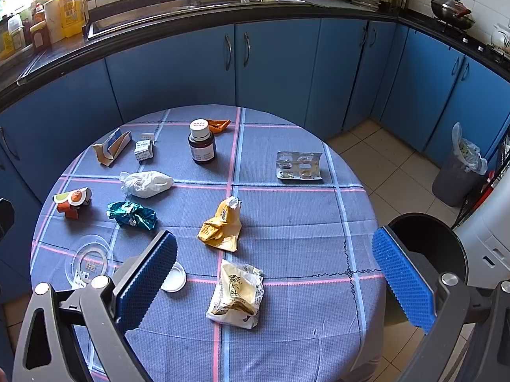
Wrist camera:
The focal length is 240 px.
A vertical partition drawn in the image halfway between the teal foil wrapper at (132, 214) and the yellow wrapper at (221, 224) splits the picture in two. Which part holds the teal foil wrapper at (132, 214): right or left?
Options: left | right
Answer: left
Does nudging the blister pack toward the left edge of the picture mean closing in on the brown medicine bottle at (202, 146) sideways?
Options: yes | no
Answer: yes
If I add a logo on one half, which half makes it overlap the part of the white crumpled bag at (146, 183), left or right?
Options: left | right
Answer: left
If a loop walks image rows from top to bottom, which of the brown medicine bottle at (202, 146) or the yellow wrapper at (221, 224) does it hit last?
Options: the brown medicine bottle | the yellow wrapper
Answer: the yellow wrapper
